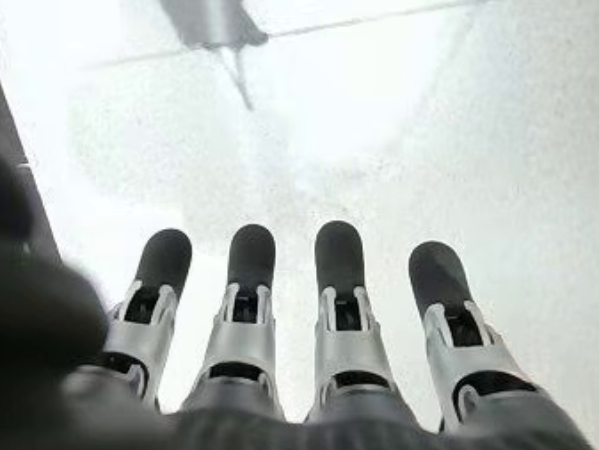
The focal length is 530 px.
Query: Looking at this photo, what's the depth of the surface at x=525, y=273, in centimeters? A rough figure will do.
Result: 67 cm
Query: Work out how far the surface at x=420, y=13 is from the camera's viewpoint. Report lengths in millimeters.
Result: 554 mm
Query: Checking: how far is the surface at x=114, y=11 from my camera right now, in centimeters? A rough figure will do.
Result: 53 cm
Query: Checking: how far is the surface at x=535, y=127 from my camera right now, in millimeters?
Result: 602 mm
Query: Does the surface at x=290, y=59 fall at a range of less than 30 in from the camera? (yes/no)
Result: Yes
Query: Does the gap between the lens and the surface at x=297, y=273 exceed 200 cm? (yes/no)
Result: No
